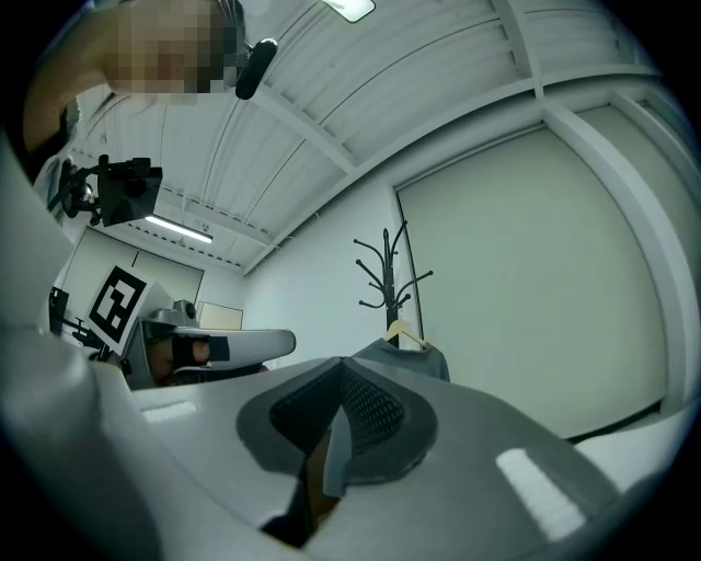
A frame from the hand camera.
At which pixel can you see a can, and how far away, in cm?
not found
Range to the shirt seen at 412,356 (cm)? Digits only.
55.9
